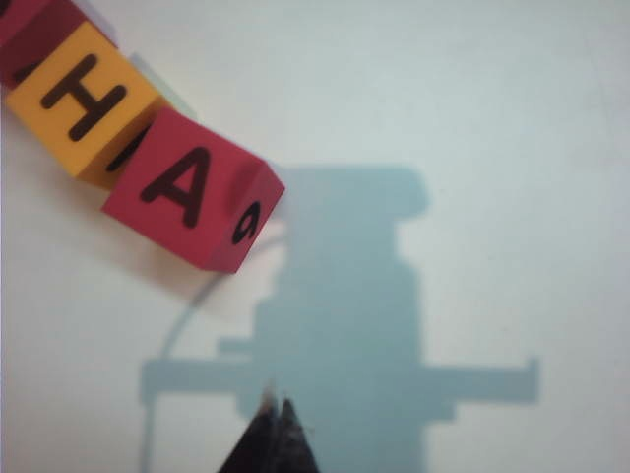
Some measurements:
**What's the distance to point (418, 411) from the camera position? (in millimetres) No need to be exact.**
212 mm or so.

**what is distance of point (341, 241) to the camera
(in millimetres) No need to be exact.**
That's 225 mm.

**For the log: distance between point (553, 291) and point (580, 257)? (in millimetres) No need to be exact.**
approx 21 mm

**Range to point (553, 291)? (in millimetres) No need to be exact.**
Estimated at 214 mm.

